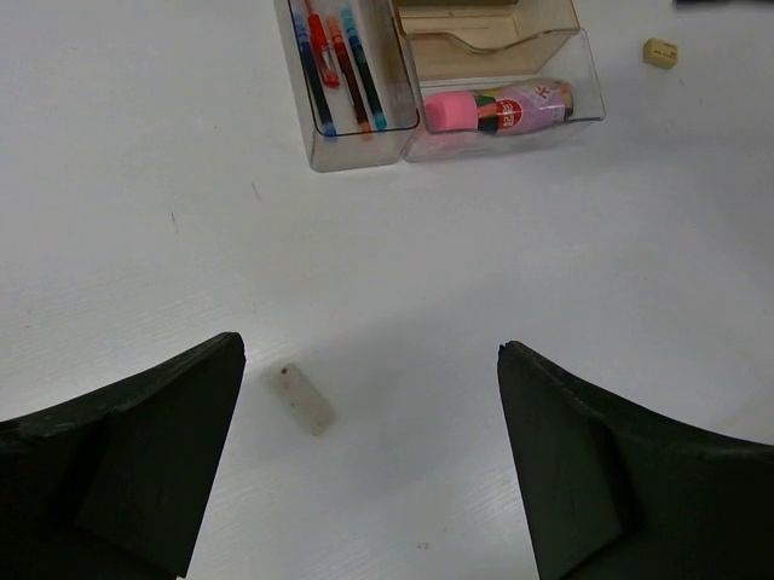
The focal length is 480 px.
Input: Do I correct left or right to get aligned with the tray seen at (353, 152)? Reply in plain English.
Output: Left, as far as I can tell.
Input: Is the gap between the fingertips and the pink tube seen at (502, 109) smaller than 140 millimetres?
Output: No
Input: how far ahead along the gripper direction is the tray seen at (353, 152)
Reply in plain English.
Output: 232 millimetres along the approach axis.
